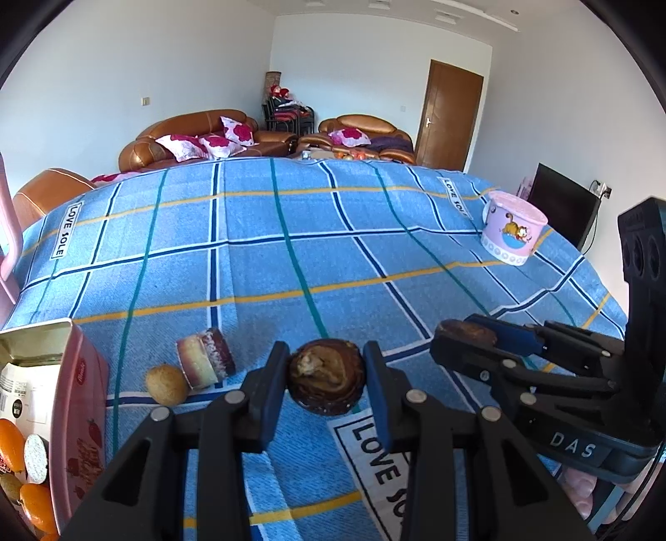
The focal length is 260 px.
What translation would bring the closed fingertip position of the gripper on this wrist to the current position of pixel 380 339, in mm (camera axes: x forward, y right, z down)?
(54, 41, 6)

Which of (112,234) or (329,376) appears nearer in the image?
(329,376)

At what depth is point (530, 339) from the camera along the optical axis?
11.8 centimetres

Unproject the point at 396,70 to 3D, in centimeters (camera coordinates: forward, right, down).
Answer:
(278.7, 110.0, -331.2)

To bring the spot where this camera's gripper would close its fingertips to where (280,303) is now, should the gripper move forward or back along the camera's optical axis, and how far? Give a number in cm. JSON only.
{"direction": "forward", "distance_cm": 7.1}

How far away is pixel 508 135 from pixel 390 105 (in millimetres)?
1873

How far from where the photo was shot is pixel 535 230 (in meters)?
0.26

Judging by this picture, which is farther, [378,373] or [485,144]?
[485,144]

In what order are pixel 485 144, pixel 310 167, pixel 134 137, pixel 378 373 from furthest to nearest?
pixel 485 144, pixel 134 137, pixel 310 167, pixel 378 373

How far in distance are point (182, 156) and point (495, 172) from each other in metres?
3.79

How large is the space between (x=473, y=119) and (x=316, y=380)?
461.5 cm

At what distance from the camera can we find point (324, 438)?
0.408 ft

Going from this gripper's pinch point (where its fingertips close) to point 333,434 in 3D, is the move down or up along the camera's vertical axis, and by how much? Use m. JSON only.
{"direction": "down", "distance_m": 0.050}

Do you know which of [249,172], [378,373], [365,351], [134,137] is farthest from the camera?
[134,137]

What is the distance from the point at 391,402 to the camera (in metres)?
0.08

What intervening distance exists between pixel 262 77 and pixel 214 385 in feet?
15.13

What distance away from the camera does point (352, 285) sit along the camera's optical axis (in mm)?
227

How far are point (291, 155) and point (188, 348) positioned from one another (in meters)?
3.28

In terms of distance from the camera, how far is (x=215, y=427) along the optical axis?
0.06 metres

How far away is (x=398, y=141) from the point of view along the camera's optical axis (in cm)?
299.9

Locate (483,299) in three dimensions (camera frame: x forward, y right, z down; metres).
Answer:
(0.229, 0.165, 0.015)

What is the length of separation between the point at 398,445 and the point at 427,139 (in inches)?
173.90

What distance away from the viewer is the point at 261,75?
3.00 meters

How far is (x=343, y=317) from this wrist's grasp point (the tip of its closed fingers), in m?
0.07

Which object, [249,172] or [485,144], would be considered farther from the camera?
[485,144]

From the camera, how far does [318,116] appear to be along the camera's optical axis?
3.51 meters

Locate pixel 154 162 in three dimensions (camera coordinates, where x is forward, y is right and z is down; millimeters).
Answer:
(1617, -1452, -1037)
